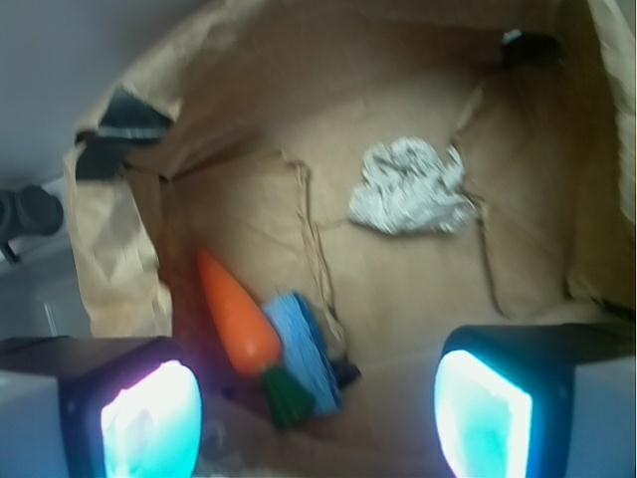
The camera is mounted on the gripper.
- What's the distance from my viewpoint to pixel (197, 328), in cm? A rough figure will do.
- About 22 cm.
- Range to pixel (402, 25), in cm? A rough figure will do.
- About 17 cm.
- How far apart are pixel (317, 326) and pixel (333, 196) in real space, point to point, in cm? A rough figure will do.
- About 8 cm.
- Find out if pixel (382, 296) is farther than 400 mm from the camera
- No.
